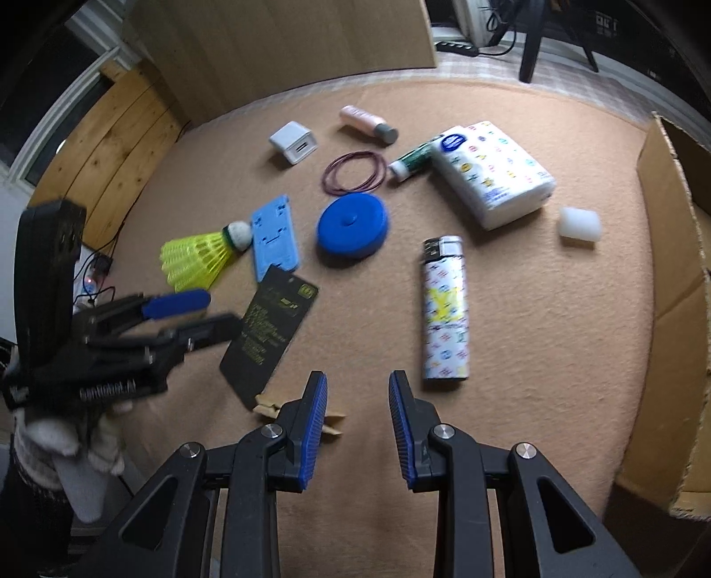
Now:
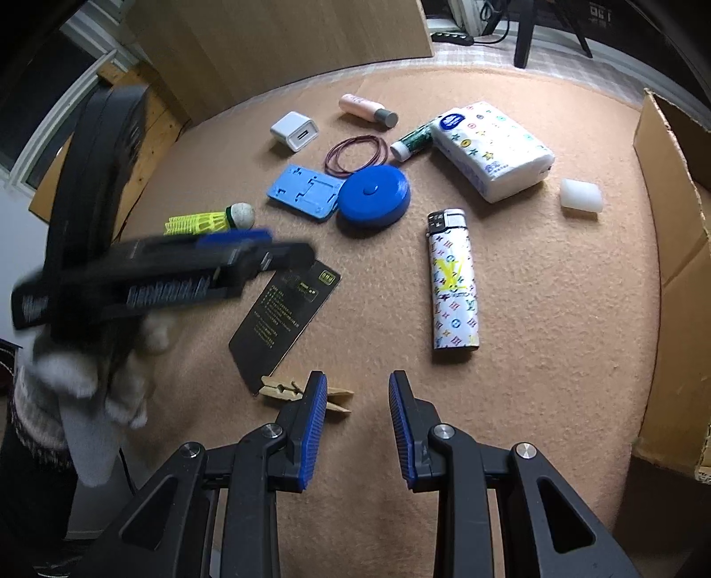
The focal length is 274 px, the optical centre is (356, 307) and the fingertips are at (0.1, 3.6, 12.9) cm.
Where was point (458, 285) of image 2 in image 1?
[450, 316]
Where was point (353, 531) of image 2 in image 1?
[341, 543]
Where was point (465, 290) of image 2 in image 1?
[456, 322]
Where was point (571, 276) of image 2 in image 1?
[564, 308]
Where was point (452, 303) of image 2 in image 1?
[443, 334]
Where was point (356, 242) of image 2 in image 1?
[351, 265]
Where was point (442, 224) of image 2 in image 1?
[437, 252]
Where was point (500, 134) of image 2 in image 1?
[502, 159]
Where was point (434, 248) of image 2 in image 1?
[428, 277]
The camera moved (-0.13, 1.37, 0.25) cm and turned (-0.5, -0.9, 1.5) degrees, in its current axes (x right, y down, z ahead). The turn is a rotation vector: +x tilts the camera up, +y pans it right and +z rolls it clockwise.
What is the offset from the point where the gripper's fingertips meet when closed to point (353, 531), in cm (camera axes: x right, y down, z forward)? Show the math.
In image 1: (341, 543)
Lens distortion: too large to triangulate
Estimated depth ≈ 12.2 cm
Right of the camera ≈ -0.2 cm
Down from the camera ≈ 13.2 cm
Offset = (right, down, depth) − fingertips = (-0.2, 13.2, 12.2) − (0.1, 3.6, 12.9) = (-0.3, 9.6, -0.7) cm
Between the fingers? no
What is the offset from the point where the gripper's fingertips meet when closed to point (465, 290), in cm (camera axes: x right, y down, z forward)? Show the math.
In image 1: (456, 322)
Lens distortion: small
Corrected for the turn = (456, 322) rotated by (0.5, 0.9, -1.5) degrees = (461, 317)
Shift in y = 317 − 290 = 27 px
Pixels from centre = 317 − 307 = 10 px
Depth = (focal length × move down − pixels from centre × move ahead) / shift = (274 × 1.37 − 10 × 0.25) / 27 = (375.38 − 2.5) / 27 = 372.88 / 27 = 13.8 cm
Right of the camera ≈ 5.8 cm
Down from the camera ≈ -0.9 cm
Offset = (right, down, depth) − fingertips = (5.8, -0.9, 13.8) − (0.1, 3.6, 12.9) = (5.7, -4.5, 0.9) cm
Between the fingers? no
